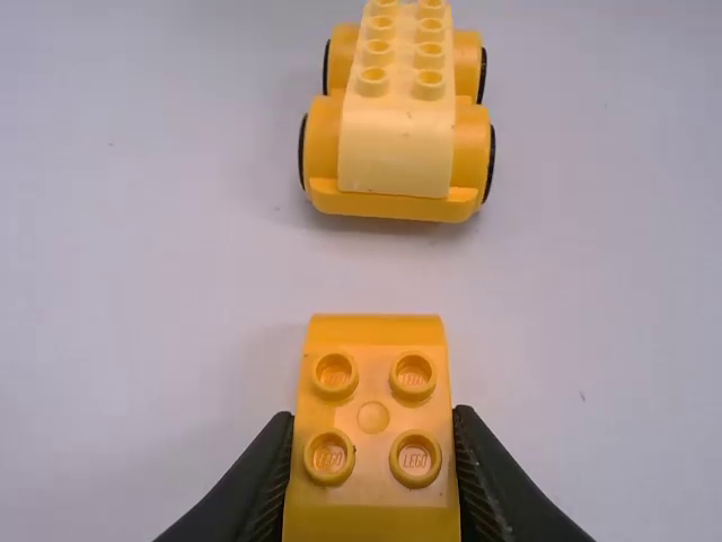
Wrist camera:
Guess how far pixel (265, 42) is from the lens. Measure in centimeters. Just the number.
21.9
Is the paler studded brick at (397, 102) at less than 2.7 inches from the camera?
no
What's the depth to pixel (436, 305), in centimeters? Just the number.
13.2
